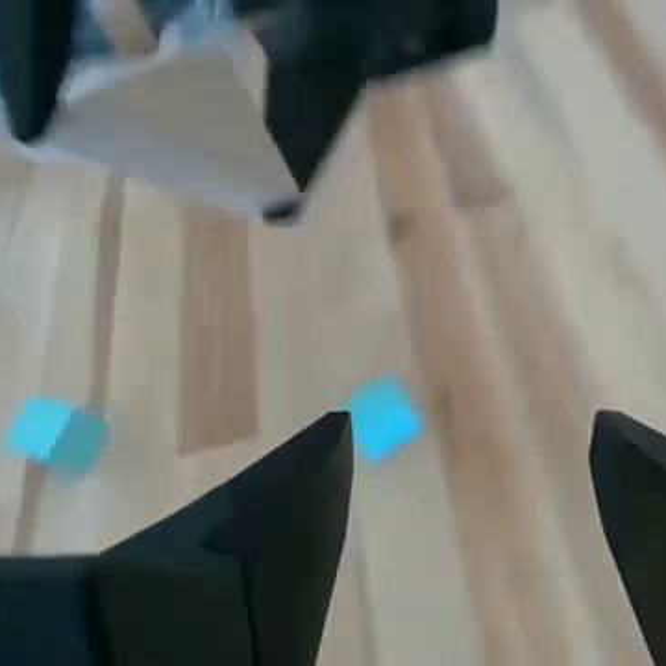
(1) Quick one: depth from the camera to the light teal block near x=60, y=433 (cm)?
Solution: 30 centimeters.
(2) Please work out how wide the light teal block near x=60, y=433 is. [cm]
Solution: Approximately 3 centimeters.
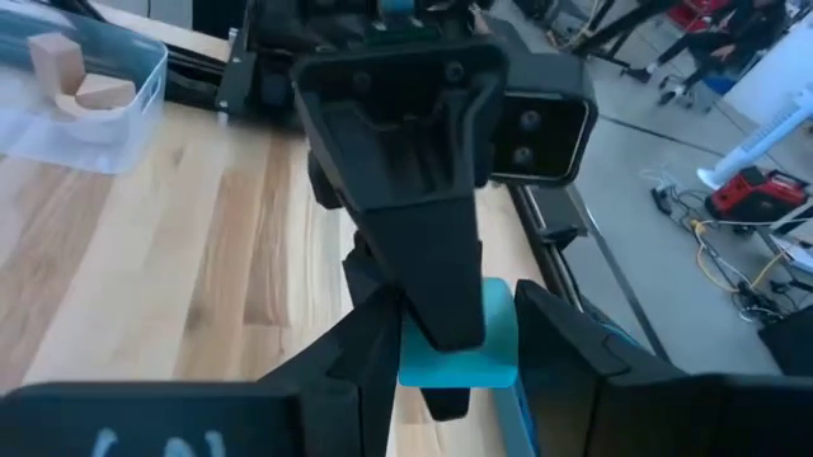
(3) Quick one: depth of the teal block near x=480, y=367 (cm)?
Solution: 10 centimeters.
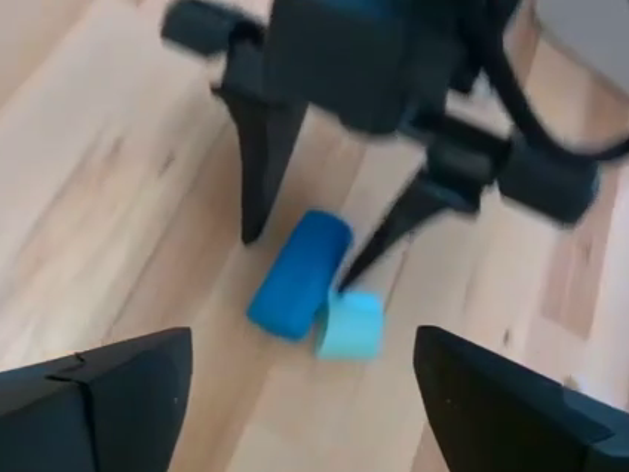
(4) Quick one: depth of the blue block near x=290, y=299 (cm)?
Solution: 22 centimeters.
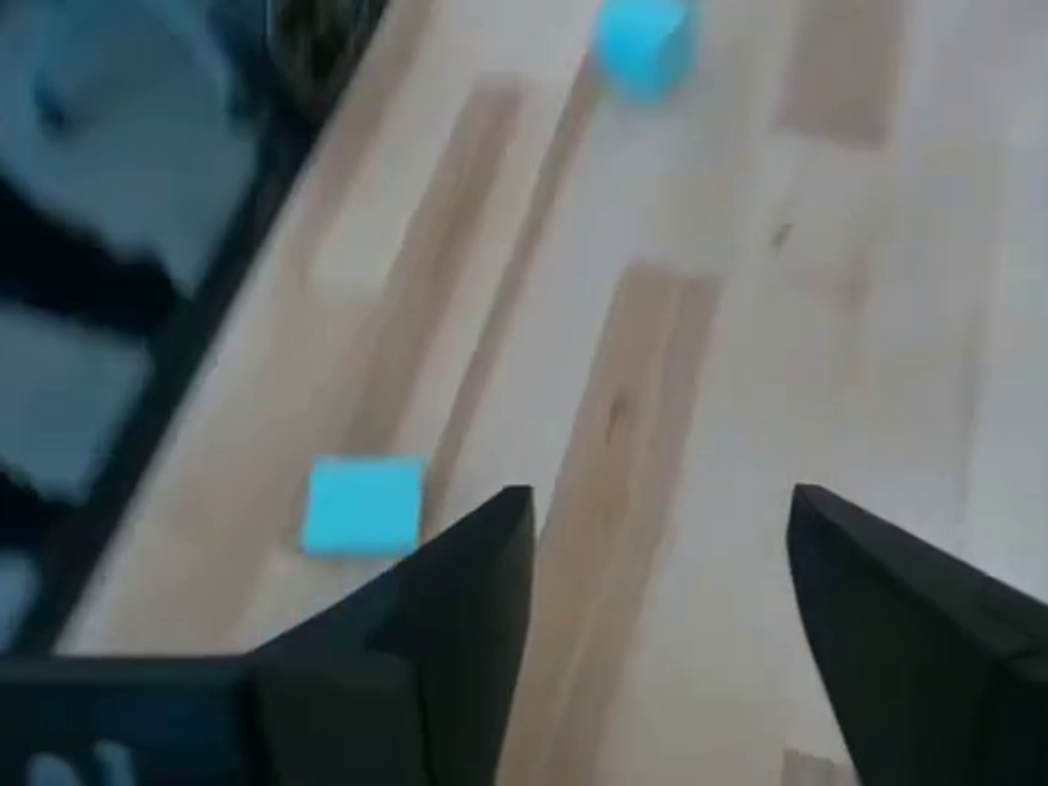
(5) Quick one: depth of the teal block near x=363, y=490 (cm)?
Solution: 25 centimeters.
